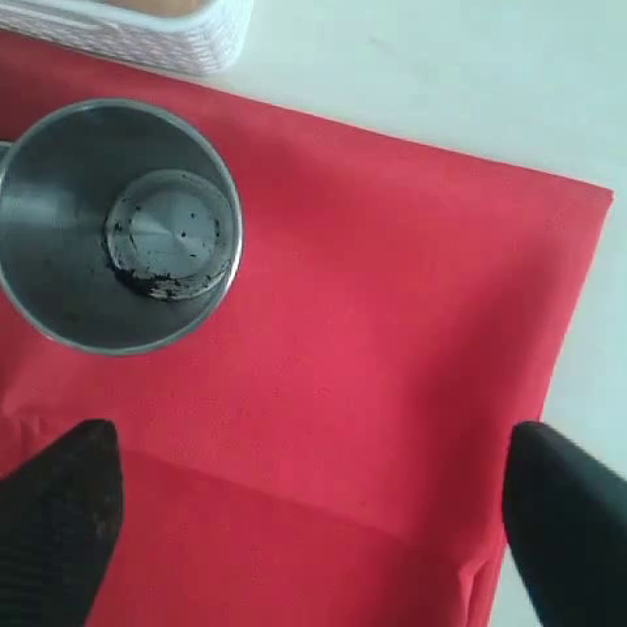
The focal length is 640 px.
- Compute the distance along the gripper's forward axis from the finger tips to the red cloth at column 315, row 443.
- Roughly 5.2 in ahead of the tips.
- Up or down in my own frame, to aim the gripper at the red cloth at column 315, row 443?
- Shift down.
